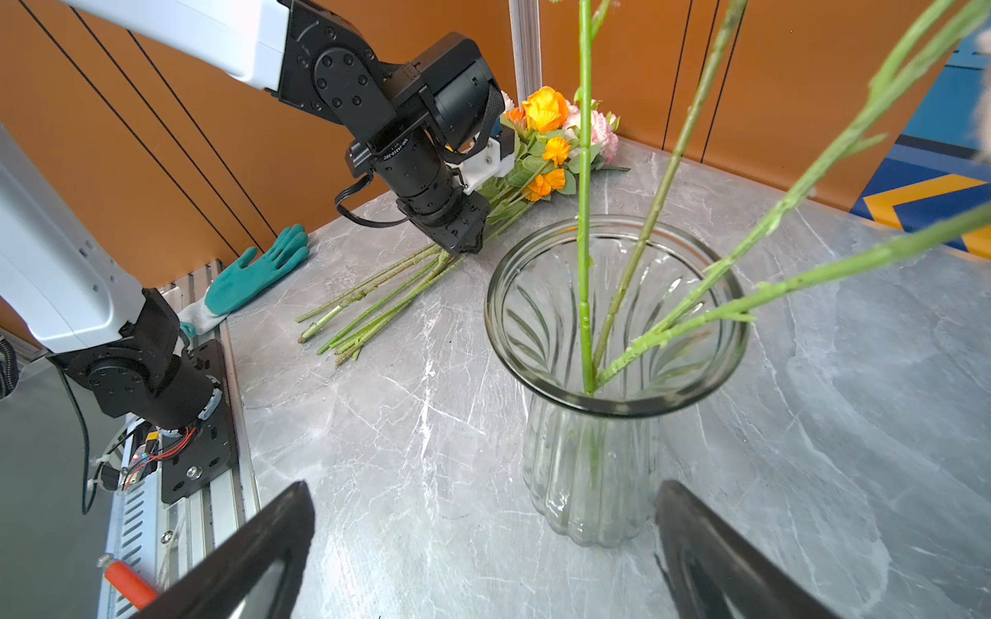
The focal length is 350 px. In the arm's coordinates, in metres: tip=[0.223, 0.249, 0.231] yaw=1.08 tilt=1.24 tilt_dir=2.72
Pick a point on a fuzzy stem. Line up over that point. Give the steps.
Fuzzy stem: at (638, 248)
Spot straight below the gripper: (538, 601)
Error right in the picture ≈ 0.069 m
Error up in the picture ≈ 0.100 m
Picture right, in the arm's axes = (cos(yaw), sin(yaw)) = (cos(1.08), sin(1.08)) = (0.471, 0.882)
Picture up, in the arm's axes = (-sin(yaw), cos(yaw)) = (-0.882, 0.471)
Move = error right · picture right + error up · picture up = 0.069 · (0.471, 0.882) + 0.100 · (-0.882, 0.471) = (-0.056, 0.108) m
New position = tip + move = (0.223, 0.249) + (-0.056, 0.108) = (0.167, 0.357) m
Length of the move = √((-0.056)² + 0.108²) = 0.122 m
Lined up already (within 0.02 m)? 0.122 ≥ 0.02, so no
